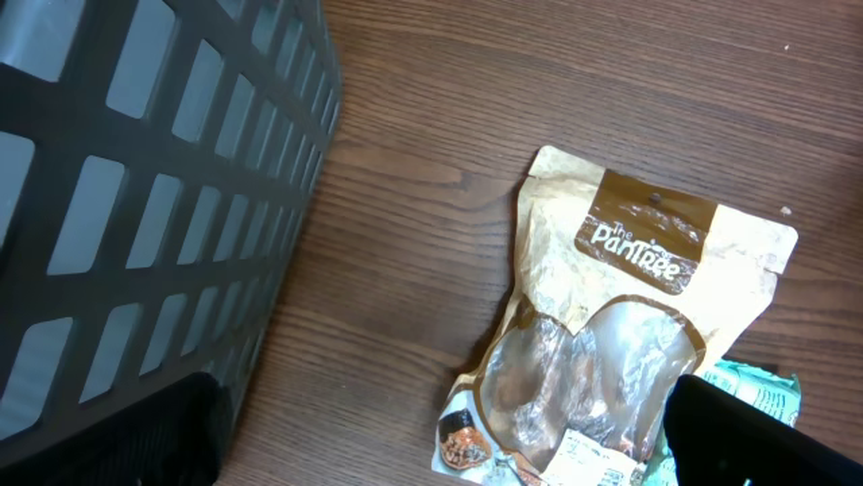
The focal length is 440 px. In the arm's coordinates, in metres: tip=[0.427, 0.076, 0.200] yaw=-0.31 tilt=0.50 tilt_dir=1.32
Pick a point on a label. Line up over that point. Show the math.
Label: at (645, 227)
Going straight down, the gripper lands at: (440, 307)
Gap right in the picture ≈ 0.122 m
Gap up in the picture ≈ 0.054 m
Picture right, in the arm's axes = (cos(yaw), sin(yaw)) = (cos(-0.31), sin(-0.31)) = (0.952, -0.305)
Picture up, in the arm's axes = (-sin(yaw), cos(yaw)) = (0.305, 0.952)
Move = gap right × picture right + gap up × picture up = 0.122 × (0.952, -0.305) + 0.054 × (0.305, 0.952) = (0.133, 0.014) m
Goal = tip + move = (0.427, 0.076) + (0.133, 0.014) = (0.560, 0.090) m
Distance to move = √(0.133² + 0.014²) = 0.134 m
Lined up already (within 0.02 m)? 0.134 ≥ 0.02, so no
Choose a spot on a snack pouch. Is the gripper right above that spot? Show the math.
Snack pouch: at (649, 267)
Going straight down, the gripper lands at: (440, 307)
Gap right in the picture ≈ 0.124 m
Gap up in the picture ≈ 0.029 m
Picture right, in the arm's axes = (cos(yaw), sin(yaw)) = (cos(-0.31), sin(-0.31)) = (0.952, -0.305)
Picture up, in the arm's axes = (-sin(yaw), cos(yaw)) = (0.305, 0.952)
Move = gap right × picture right + gap up × picture up = 0.124 × (0.952, -0.305) + 0.029 × (0.305, 0.952) = (0.127, -0.010) m
Goal = tip + move = (0.427, 0.076) + (0.127, -0.010) = (0.554, 0.066) m
Distance to move = √(0.127² + (-0.010)²) = 0.127 m
Lined up (within 0.02 m)? 0.127 ≥ 0.02, so no
